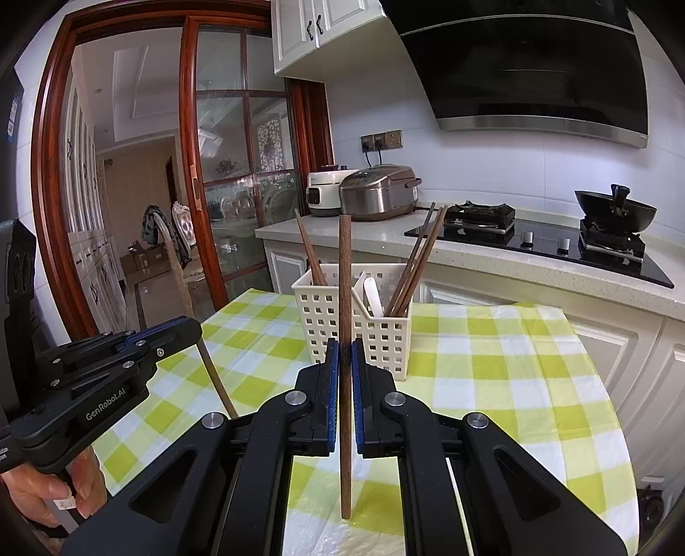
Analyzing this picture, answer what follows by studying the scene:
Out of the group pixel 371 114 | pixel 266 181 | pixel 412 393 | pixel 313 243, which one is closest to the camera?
pixel 412 393

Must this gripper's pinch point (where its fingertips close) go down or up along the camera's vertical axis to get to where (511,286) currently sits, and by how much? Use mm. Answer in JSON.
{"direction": "up", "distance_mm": 28}

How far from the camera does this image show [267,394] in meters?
0.351

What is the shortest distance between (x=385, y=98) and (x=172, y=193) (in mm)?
4998

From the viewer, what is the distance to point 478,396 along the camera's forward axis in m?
0.297

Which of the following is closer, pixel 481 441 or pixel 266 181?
pixel 481 441

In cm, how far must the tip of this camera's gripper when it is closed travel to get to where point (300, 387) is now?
4.6

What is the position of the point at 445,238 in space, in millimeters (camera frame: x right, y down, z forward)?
(270, -117, 665)

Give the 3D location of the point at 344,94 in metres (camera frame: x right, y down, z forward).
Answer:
(0.003, -1.080, 1.236)

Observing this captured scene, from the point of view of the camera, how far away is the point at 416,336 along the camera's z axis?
447 mm

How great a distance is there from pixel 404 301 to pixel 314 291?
0.117m

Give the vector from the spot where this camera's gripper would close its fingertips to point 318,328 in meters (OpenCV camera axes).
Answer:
(-0.035, 0.024, 0.220)

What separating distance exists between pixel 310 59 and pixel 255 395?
1.368m

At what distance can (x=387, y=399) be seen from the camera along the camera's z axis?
78mm

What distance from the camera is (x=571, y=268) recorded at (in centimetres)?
39.7

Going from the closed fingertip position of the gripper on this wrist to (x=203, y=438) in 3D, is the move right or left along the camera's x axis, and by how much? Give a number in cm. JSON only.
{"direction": "left", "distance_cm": 4.0}

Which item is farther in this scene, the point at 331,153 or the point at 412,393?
the point at 331,153

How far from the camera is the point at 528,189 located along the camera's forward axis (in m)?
0.825

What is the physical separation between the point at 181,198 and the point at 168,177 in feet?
2.847

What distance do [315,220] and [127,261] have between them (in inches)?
189.88

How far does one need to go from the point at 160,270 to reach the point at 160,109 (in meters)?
2.888

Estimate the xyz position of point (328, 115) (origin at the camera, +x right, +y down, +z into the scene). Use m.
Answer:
(-0.096, -1.016, 1.371)

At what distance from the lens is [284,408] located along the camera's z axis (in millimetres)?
73

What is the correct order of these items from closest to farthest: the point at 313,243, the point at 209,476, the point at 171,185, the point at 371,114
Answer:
the point at 209,476 < the point at 313,243 < the point at 371,114 < the point at 171,185

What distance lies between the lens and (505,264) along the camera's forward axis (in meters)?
0.489

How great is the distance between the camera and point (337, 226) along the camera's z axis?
0.996 m

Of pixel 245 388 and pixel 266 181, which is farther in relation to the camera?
pixel 266 181
